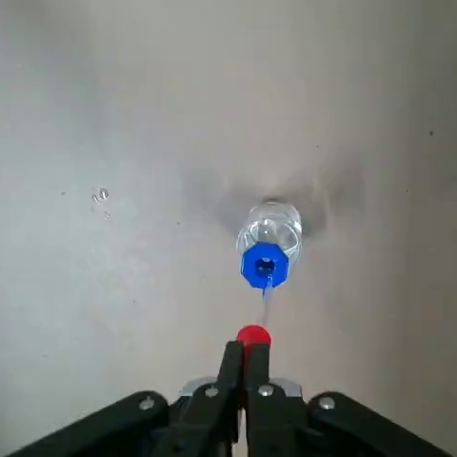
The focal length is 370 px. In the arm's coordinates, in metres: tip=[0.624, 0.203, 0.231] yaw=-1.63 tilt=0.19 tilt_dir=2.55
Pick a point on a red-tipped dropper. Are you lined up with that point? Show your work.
Red-tipped dropper: pixel (252, 335)
Spot straight below the gripper: (273, 261)
Offset right in the picture ≈ 0.001 m
Offset up in the picture ≈ 0.011 m, ignoring height (the point only appears below the landing spot because of the viewpoint)
Picture right, in the arm's axes = (cos(yaw), sin(yaw)) = (cos(-1.63), sin(-1.63)) = (-0.059, -0.998)
Picture up, in the arm's axes = (-sin(yaw), cos(yaw)) = (0.998, -0.059)
Move = offset right * picture right + offset up * picture up = 0.001 * (-0.059, -0.998) + 0.011 * (0.998, -0.059) = (0.011, -0.002) m
Target = tip + move = (0.624, 0.203) + (0.011, -0.002) = (0.635, 0.201) m
Distance to move = sqrt(0.011^2 + (-0.002)^2) = 0.011 m
Lined up (within 0.02 m)? 0.011 < 0.02, so yes
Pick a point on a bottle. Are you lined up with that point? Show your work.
Bottle: pixel (268, 247)
Spot straight below the gripper: (273, 261)
Offset right in the picture ≈ -0.004 m
Offset up in the picture ≈ 0.011 m
Picture right, in the arm's axes = (cos(yaw), sin(yaw)) = (cos(-1.63), sin(-1.63)) = (-0.059, -0.998)
Picture up, in the arm's axes = (-sin(yaw), cos(yaw)) = (0.998, -0.059)
Move = offset right * picture right + offset up * picture up = -0.004 * (-0.059, -0.998) + 0.011 * (0.998, -0.059) = (0.011, 0.003) m
Target = tip + move = (0.624, 0.203) + (0.011, 0.003) = (0.635, 0.206) m
Distance to move = sqrt(0.011^2 + 0.003^2) = 0.011 m
Lined up (within 0.02 m)? 0.011 < 0.02, so yes
